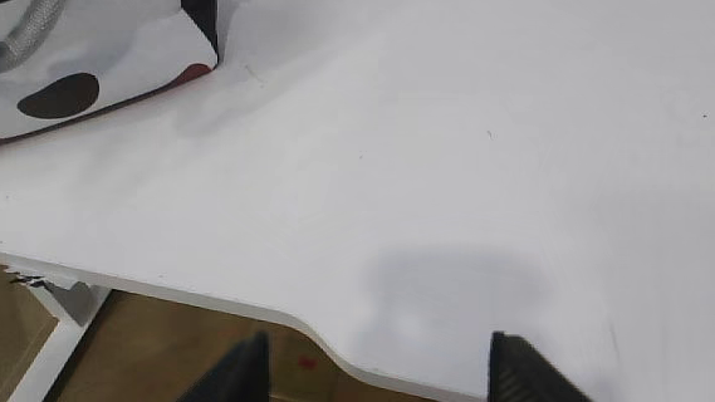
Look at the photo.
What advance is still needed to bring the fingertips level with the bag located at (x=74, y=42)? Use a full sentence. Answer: For the fingertips to be even with the bag located at (x=74, y=42), the arm must advance 13.5 inches.
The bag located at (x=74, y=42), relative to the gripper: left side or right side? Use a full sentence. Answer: To bring the tool in line with the bag located at (x=74, y=42), nudge it left.
